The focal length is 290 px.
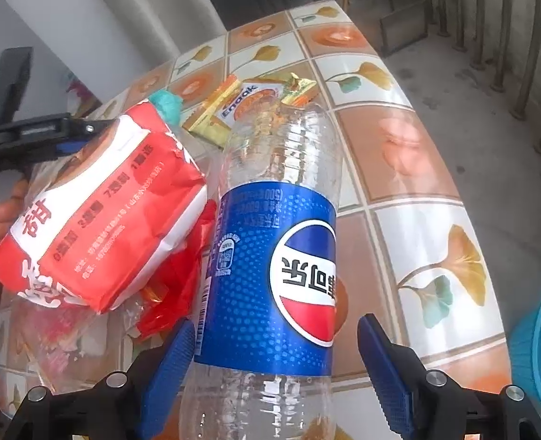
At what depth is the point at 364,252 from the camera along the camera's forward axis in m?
0.147

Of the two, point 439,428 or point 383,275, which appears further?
point 383,275

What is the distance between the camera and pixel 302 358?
3.85 inches

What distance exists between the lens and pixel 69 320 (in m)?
0.155

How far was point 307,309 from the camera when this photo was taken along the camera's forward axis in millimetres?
106

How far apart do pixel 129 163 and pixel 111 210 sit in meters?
0.029

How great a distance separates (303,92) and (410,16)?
1097 millimetres

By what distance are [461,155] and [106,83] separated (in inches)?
45.67

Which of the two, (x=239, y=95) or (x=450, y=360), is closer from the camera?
(x=450, y=360)

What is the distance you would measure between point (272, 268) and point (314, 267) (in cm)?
1.8

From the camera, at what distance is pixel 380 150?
177 millimetres

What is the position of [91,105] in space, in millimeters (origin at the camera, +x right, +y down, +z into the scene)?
(-727, -488, 963)

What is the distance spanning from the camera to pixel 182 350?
0.316 ft

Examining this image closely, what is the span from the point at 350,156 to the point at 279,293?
11.3 cm

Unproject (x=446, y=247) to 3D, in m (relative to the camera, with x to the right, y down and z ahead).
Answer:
(0.093, 0.012, 0.134)

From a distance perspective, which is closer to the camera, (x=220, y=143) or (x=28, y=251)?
(x=28, y=251)

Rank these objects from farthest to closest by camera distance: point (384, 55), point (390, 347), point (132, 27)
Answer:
point (384, 55), point (132, 27), point (390, 347)

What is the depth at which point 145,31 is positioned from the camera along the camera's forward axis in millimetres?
676

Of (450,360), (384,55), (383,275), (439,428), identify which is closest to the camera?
(439,428)

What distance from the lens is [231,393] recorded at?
0.092 metres

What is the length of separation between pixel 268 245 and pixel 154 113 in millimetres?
123

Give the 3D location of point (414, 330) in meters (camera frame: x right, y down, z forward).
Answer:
(0.068, 0.051, 0.119)

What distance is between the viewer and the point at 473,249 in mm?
133
